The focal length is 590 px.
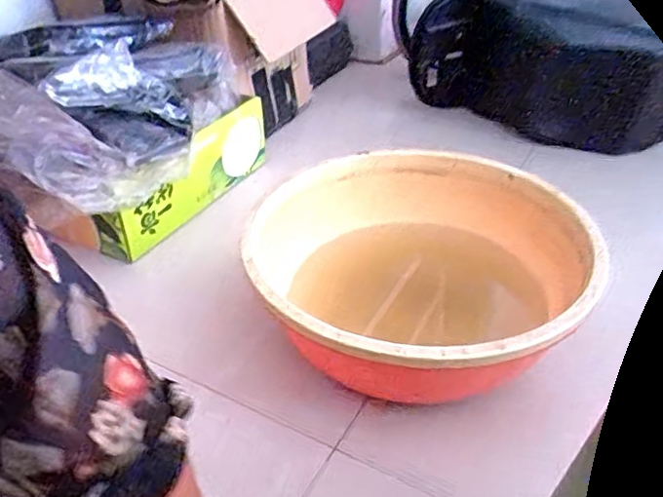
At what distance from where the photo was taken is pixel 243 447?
1.937 ft

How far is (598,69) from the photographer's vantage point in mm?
1085

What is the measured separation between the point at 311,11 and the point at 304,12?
0.64 inches

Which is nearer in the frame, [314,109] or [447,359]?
[447,359]

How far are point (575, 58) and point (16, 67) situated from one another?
92.8 cm

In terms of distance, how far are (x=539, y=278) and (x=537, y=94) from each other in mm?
595

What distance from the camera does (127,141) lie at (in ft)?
2.53

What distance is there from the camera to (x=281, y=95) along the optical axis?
1192 mm

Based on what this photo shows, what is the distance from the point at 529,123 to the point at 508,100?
65 millimetres

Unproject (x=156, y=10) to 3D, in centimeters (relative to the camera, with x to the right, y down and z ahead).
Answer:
(-28.8, -39.2, 97.5)

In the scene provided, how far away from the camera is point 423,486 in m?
0.55

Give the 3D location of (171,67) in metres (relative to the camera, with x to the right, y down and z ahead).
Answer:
(-0.224, -0.252, 0.826)

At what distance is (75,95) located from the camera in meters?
0.73

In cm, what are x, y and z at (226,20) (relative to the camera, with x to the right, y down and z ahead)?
(-17.5, -38.0, 98.9)

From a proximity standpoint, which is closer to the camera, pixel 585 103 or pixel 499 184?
pixel 499 184

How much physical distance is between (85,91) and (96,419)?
22.21 inches

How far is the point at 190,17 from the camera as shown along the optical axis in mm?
965

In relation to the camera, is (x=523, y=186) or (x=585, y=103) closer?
(x=523, y=186)

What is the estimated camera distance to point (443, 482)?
54.2 cm

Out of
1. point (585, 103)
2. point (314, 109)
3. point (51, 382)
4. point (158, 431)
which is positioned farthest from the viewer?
point (314, 109)

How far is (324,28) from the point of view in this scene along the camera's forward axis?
1.13m

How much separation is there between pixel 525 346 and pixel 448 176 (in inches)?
13.01

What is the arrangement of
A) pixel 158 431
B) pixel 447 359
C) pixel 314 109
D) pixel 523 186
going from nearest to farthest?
1. pixel 158 431
2. pixel 447 359
3. pixel 523 186
4. pixel 314 109
